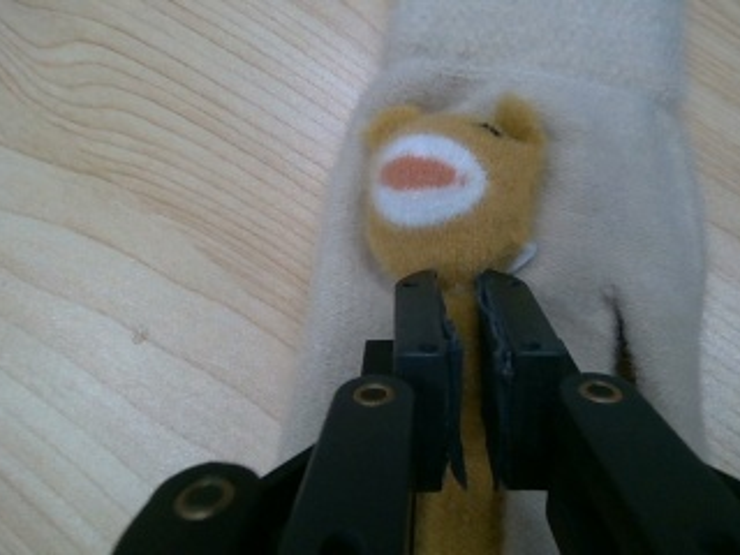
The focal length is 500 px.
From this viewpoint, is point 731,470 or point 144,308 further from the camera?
point 144,308

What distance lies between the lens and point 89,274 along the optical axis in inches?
5.43

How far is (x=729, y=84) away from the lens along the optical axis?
5.07 inches

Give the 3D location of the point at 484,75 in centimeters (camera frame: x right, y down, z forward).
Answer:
(2.8, -5.0, 12.2)

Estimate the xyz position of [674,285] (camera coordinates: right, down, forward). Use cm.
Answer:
(6.0, 0.2, 9.4)

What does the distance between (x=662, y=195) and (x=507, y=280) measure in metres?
0.042

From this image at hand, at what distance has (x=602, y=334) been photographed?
97mm

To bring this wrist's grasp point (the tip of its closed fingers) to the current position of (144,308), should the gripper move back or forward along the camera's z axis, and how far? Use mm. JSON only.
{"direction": "forward", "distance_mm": 22}

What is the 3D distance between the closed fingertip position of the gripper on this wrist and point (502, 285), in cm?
2.1

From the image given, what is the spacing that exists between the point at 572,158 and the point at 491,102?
2.4cm

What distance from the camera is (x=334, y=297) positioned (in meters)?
0.118

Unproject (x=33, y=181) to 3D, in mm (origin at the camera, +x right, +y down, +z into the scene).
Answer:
(-93, -27, 147)

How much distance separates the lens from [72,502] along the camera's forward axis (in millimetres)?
123

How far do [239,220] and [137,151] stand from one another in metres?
0.037

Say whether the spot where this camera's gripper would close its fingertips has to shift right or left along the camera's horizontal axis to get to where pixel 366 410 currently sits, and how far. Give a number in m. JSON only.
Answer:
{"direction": "left", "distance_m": 0.019}

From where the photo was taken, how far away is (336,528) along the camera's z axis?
1.91 inches

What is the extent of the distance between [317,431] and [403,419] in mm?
54

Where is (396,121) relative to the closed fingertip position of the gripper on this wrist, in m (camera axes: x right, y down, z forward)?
(-0.013, -0.042, 0.005)

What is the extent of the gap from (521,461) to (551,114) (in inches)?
3.06

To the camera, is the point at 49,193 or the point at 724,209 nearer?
the point at 724,209

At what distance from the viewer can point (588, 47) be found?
0.125 metres

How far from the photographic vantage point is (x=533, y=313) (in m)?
0.081

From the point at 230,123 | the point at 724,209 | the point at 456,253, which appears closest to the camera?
the point at 456,253

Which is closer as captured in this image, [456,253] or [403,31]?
[456,253]

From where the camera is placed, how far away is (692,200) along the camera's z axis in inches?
4.51

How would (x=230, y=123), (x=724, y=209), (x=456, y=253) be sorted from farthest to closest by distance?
(x=230, y=123) → (x=724, y=209) → (x=456, y=253)

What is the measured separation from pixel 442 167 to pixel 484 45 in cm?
4.5
